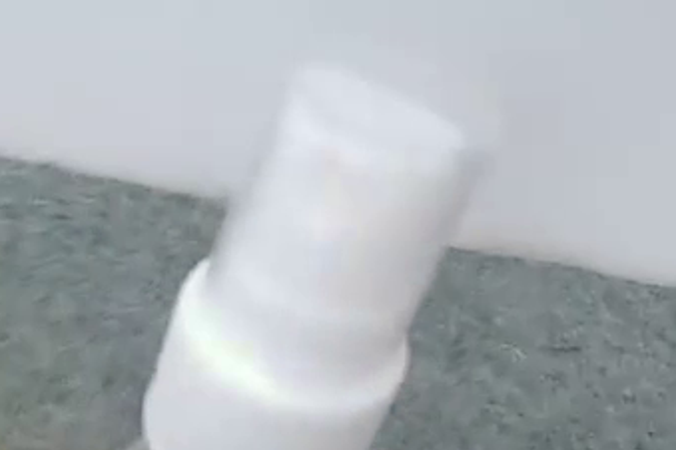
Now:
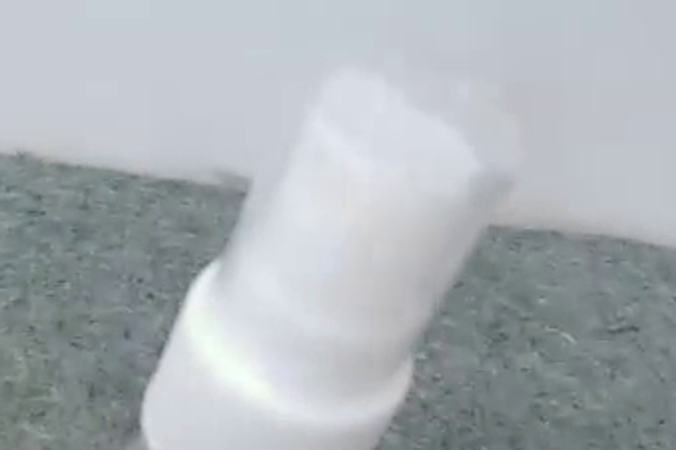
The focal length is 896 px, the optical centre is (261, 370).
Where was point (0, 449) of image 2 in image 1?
[28, 427]
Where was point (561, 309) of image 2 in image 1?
[516, 328]
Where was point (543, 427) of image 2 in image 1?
[491, 430]
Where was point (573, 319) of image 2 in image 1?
[525, 337]
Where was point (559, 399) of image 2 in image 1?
[507, 406]
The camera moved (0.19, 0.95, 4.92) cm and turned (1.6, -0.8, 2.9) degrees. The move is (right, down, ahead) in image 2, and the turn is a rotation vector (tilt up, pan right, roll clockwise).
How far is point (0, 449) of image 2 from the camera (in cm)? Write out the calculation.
Match in image 1: (28, 427)
Lens distortion: small
With the camera's turn undone = (28, 427) rotated by (-1.6, 0.8, -2.9) degrees = (45, 463)
Parallax in x = 45 - 0 = 45 px
Pixels from centre = 45 - 261 = -216 px
Depth = (focal length × move right - pixels from centre × move ahead) / parallax = (896 × 0.19 - (-216) × 4.92) / 45 = (170.24 - (-1062.72)) / 45 = 1232.96 / 45 = 27.4 cm
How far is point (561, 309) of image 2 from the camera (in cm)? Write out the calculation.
Match in image 1: (516, 328)
Lens distortion: small
With the camera's turn undone = (516, 328) rotated by (-1.6, 0.8, -2.9) degrees = (527, 340)
Parallax in x = 527 - 561 = -34 px
Pixels from centre = 527 - 261 = 266 px
Depth = (focal length × move right - pixels from centre × move ahead) / parallax = (896 × 0.19 - 266 × 4.92) / (-34) = (170.24 - 1308.72) / (-34) = -1138.48 / (-34) = 33.5 cm
